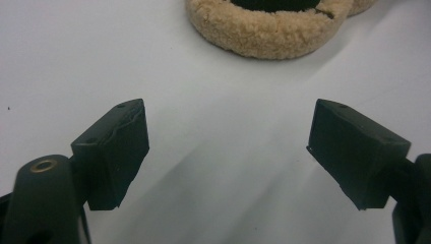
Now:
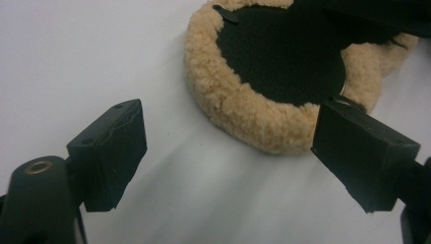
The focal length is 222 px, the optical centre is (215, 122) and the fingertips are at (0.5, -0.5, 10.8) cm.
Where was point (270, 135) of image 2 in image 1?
[245, 33]
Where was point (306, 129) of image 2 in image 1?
[275, 27]
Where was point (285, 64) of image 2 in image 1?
out of view
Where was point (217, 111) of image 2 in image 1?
[206, 23]
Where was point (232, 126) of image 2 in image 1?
[218, 33]
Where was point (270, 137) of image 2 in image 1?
[246, 35]
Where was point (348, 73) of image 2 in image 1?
out of view
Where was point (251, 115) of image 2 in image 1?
[228, 17]
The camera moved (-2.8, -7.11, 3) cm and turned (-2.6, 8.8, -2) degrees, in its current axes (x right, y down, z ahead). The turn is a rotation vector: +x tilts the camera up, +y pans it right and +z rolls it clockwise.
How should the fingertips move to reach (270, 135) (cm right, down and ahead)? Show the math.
In image 1: (245, 33)
Lens distortion: small
Without the rotation = (245, 33) rotated by (2.6, -8.8, 2) degrees = (214, 23)
Parallax in y = 23 - 135 = -112 px
Pixels from centre = 23 - 122 = -99 px
Depth = (focal length * move down - pixels from centre * move ahead) / parallax = (222 * (-7.11) - (-99) * 3) / (-112) = (-1578.42 - (-297)) / (-112) = -1281.42 / (-112) = 11.4 cm
Right of the camera = (x - centre x) * depth / focal length = (270 - 215) * 11.4 / 222 = 2.8 cm
Down from the camera = (y - centre y) * depth / focal length = (135 - 122) * 11.4 / 222 = 0.7 cm
Offset = (right, down, depth) - fingertips = (2.8, 0.7, 11.4) - (0.5, -0.5, 10.8) = (2.3, 1.2, 0.6) cm
Between the fingers? maybe
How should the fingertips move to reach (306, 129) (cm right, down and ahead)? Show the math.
In image 1: (275, 27)
Lens distortion: small
Without the rotation = (275, 27) rotated by (2.6, -8.8, 2) degrees = (244, 19)
Parallax in y = 19 - 129 = -110 px
Pixels from centre = 19 - 122 = -103 px
Depth = (focal length * move down - pixels from centre * move ahead) / parallax = (222 * (-7.11) - (-103) * 3) / (-110) = (-1578.42 - (-309)) / (-110) = -1269.42 / (-110) = 11.5 cm
Right of the camera = (x - centre x) * depth / focal length = (306 - 215) * 11.5 / 222 = 4.7 cm
Down from the camera = (y - centre y) * depth / focal length = (129 - 122) * 11.5 / 222 = 0.4 cm
Offset = (right, down, depth) - fingertips = (4.7, 0.4, 11.5) - (0.5, -0.5, 10.8) = (4.2, 0.9, 0.7) cm
Between the fingers? maybe
